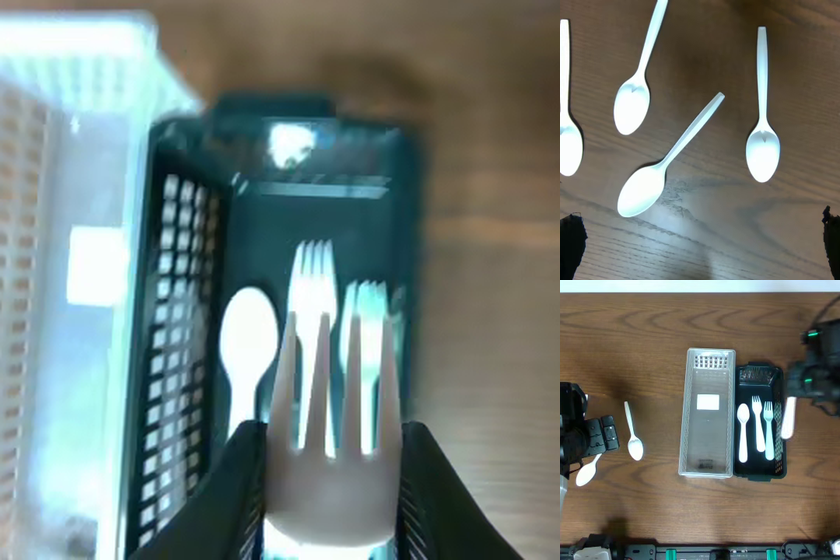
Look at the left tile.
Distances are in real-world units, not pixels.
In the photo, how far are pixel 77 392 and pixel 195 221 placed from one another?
0.15m

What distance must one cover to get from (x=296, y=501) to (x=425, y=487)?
2.0cm

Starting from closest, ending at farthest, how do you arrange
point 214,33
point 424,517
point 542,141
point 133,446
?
point 424,517
point 133,446
point 542,141
point 214,33

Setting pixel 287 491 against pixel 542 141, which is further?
pixel 542 141

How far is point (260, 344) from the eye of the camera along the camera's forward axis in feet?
0.97

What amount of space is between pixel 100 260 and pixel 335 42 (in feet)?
0.65

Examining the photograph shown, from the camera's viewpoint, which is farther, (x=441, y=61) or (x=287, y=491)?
(x=441, y=61)

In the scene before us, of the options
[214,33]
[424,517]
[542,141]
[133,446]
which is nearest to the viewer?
[424,517]

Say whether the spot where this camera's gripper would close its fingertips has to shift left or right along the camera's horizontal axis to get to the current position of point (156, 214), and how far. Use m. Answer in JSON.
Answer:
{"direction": "left", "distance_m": 0.065}

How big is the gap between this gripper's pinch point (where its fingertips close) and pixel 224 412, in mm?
217

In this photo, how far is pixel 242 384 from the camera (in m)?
0.29

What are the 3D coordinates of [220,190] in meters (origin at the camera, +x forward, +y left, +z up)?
(0.291, 0.033, 0.051)

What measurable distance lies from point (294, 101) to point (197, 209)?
0.09 metres

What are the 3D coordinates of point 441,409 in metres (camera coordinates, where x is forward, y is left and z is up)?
(0.280, -0.092, -0.074)

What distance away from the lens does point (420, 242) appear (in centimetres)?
28.5

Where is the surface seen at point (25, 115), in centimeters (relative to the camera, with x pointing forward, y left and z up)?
(31.5, 15.0, 9.8)

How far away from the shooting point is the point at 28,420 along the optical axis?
1.118ft

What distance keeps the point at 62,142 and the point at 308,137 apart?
195mm

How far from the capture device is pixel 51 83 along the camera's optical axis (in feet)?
0.96

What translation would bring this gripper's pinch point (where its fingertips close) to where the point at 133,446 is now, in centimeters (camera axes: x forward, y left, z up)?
(13.9, 7.5, -4.1)

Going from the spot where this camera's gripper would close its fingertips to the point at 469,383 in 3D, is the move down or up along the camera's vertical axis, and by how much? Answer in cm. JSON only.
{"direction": "down", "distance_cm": 2.4}

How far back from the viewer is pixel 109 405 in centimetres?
32.8

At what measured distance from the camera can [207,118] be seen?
22.3 centimetres

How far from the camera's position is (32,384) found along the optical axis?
33.9 centimetres

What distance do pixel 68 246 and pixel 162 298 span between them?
0.407 feet

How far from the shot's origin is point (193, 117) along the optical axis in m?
0.23
